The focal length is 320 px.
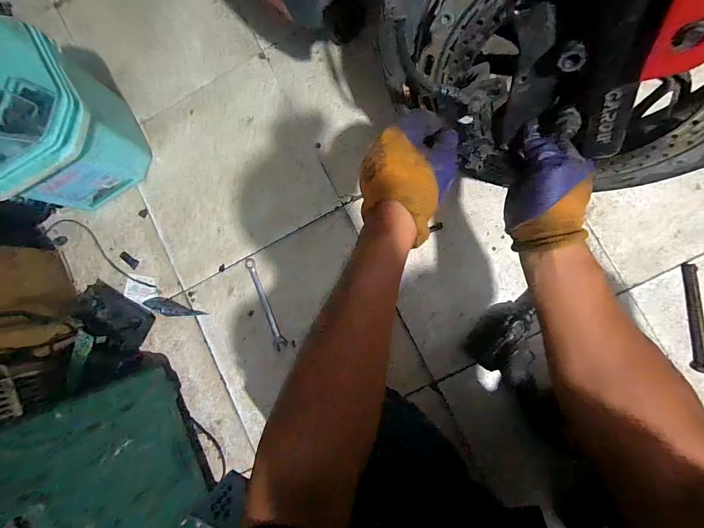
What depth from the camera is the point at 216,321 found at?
2.309 ft

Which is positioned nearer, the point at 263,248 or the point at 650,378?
the point at 650,378

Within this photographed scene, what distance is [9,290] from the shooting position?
629mm

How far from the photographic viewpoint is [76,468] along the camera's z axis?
52.0cm

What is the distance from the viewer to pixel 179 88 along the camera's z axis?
0.758 meters

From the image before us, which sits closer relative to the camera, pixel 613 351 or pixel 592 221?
pixel 613 351

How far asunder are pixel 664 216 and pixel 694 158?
0.351 metres

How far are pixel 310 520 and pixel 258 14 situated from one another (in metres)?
0.871

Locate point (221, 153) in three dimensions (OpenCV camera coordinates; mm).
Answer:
(-292, -247, 721)

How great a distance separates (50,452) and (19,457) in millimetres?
36

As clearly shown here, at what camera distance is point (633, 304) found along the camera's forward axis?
606 millimetres

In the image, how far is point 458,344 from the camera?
629mm

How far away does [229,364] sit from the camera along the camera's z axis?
688mm

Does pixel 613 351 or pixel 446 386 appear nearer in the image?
pixel 613 351

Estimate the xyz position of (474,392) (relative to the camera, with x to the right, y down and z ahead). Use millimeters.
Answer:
(238, 251, 626)

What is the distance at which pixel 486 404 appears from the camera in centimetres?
62.1

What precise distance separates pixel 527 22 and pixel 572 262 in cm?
22.1

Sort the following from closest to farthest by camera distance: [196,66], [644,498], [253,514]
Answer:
[253,514] → [644,498] → [196,66]

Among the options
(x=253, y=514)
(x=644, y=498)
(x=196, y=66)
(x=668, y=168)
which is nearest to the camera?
(x=253, y=514)

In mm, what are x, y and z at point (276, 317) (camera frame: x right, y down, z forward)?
(-159, 114, 678)

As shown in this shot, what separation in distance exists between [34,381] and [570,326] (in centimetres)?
94.2

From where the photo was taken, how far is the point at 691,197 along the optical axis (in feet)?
1.986

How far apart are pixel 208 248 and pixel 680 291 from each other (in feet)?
3.044
